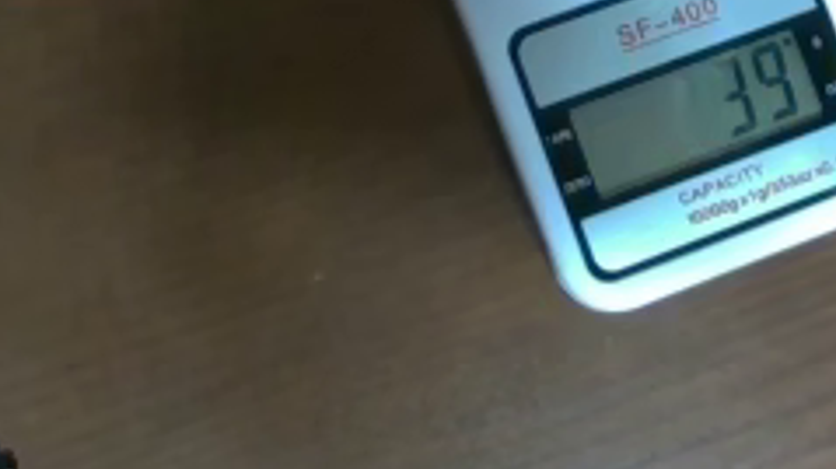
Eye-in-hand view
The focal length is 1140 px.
Could you tell me the width of the display? A rough figure will do. Reply in plain English. It's about 2 cm across.
Okay, and how long is the display? A rough figure will do. Reply in plain English. About 5 cm.
